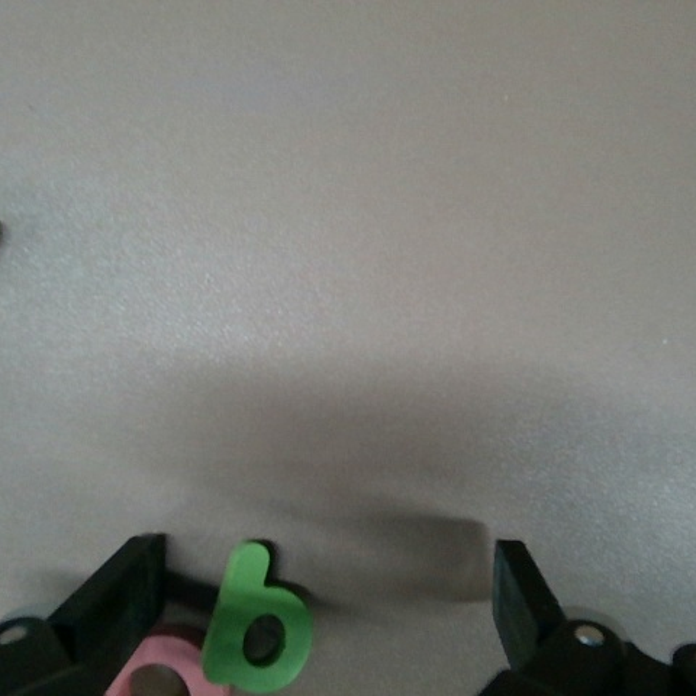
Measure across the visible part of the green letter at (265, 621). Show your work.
Actual size ≈ 2.4 cm
Edge pixels: (216, 607), (310, 635)
Apparent size = √((310 − 216)² + (635 − 607)²) = 98 px
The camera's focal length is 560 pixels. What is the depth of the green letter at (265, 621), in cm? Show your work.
Distance = focal length × actual size ÷ apparent size = 560 × 2.4 ÷ 98 = 13.7 cm
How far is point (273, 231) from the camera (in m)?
0.151
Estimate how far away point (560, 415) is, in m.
0.154
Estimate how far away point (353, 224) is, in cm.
15.3
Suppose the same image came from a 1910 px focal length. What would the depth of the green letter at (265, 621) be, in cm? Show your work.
Distance = focal length × actual size ÷ apparent size = 1910 × 2.4 ÷ 98 = 46.8 cm
